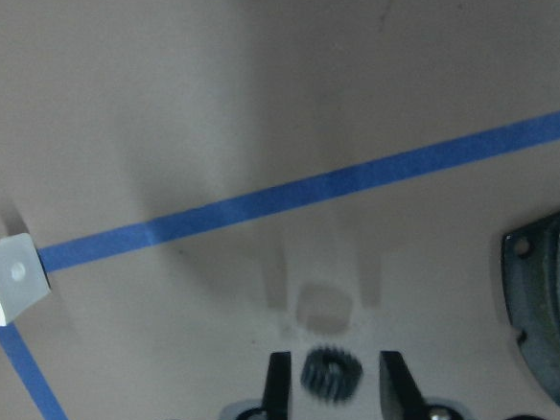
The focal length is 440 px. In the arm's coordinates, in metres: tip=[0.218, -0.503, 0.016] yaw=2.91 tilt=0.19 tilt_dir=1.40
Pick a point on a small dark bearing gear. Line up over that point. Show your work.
Small dark bearing gear: at (331, 376)
Where the gripper would land: (335, 378)
Gap right in the image ≈ -0.002 m
Gap up in the image ≈ 0.007 m
Image right, in the arm's axes = (cos(yaw), sin(yaw)) = (cos(2.91), sin(2.91)) = (-0.973, 0.230)
Image up, in the arm's axes = (-sin(yaw), cos(yaw)) = (-0.230, -0.973)
Move = gap right × image right + gap up × image up = -0.002 × (-0.973, 0.230) + 0.007 × (-0.230, -0.973) = (0.000, -0.007) m
New position = tip + move = (0.218, -0.503) + (0.000, -0.007) = (0.218, -0.510) m
Distance to move = √(0.000² + (-0.007)²) = 0.007 m
Lined up before moving (within 0.02 m)? 0.007 < 0.02, so yes
